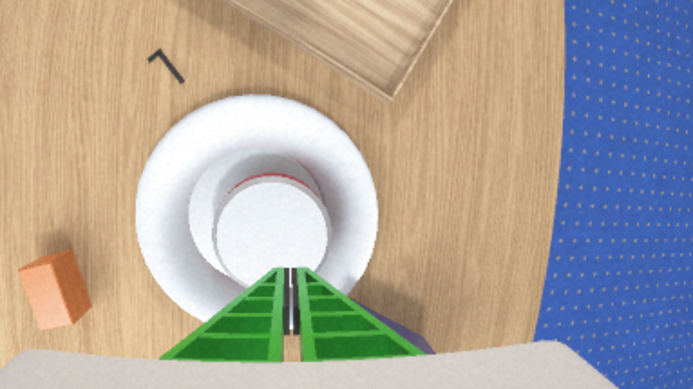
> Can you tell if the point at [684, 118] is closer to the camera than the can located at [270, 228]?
No.
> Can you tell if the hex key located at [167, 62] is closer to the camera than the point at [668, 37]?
Yes.
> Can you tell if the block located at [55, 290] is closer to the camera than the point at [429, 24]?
Yes.
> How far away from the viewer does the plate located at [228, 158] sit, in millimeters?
350 millimeters.
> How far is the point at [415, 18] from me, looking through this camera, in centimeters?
35.8 centimeters.
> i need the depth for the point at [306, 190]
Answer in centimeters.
32.7 centimeters.
